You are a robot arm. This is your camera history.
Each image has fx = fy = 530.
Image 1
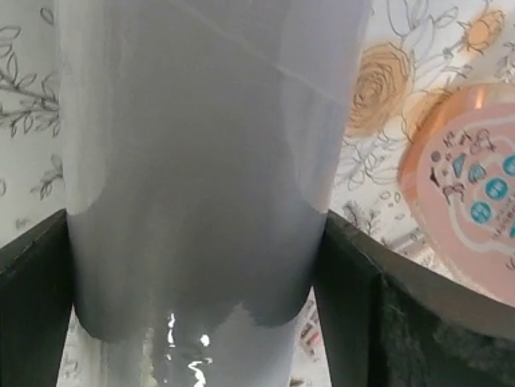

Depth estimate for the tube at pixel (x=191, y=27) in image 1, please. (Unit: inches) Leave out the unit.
3.4

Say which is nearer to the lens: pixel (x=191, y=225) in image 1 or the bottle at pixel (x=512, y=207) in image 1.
pixel (x=191, y=225) in image 1

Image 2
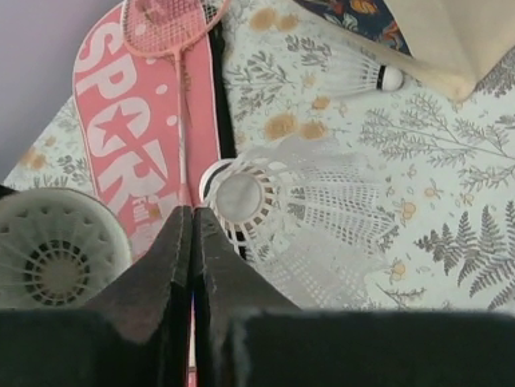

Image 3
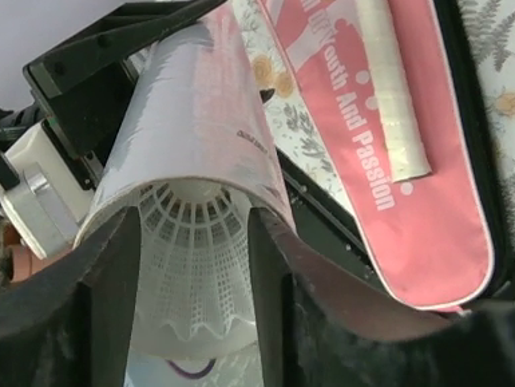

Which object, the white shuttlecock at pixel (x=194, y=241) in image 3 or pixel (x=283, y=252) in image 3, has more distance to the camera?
white shuttlecock at pixel (x=194, y=241) in image 3

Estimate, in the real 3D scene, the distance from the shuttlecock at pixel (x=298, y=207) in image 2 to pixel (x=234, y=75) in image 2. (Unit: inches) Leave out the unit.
8.6

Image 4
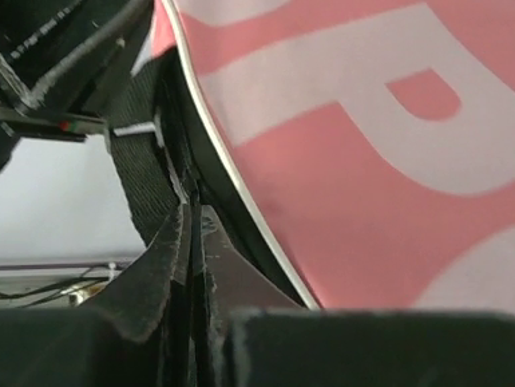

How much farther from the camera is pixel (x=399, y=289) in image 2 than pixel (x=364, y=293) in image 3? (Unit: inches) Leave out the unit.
16.1

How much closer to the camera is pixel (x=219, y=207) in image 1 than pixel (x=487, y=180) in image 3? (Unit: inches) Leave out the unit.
11.7

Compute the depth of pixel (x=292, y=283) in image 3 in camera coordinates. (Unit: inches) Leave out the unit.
3.6

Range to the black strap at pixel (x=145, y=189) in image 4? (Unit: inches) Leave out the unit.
6.8

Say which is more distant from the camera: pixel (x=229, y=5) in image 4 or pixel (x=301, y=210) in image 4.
pixel (x=229, y=5) in image 4

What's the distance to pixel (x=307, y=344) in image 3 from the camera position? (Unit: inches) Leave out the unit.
2.9

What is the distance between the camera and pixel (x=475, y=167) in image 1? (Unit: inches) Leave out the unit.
8.3

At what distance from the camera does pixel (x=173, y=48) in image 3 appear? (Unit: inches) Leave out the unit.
10.8

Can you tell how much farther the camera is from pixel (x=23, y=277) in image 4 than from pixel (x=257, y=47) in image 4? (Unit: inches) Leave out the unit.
21.0

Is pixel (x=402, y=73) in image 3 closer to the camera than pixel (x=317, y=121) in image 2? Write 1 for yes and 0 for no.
1

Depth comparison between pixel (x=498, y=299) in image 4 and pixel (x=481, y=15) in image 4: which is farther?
pixel (x=481, y=15) in image 4

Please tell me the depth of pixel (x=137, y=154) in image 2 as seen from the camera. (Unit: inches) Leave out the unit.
26.1

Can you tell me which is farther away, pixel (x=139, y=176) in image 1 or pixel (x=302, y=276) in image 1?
pixel (x=302, y=276) in image 1

